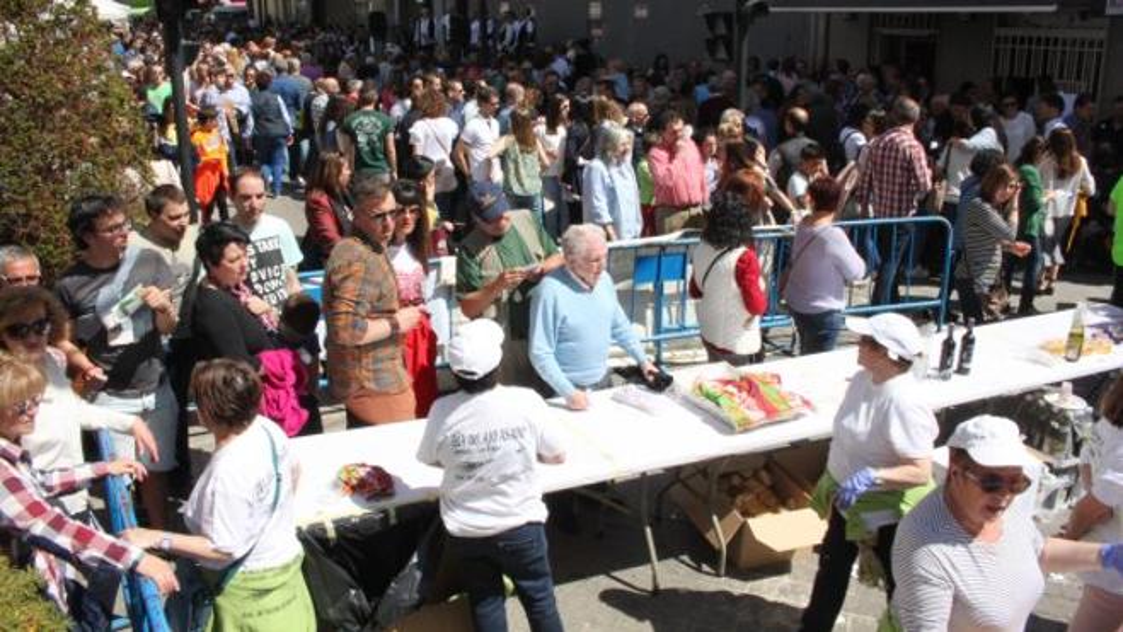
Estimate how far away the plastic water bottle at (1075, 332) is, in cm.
564.8
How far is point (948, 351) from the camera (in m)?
5.344
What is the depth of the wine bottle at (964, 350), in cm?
542.2
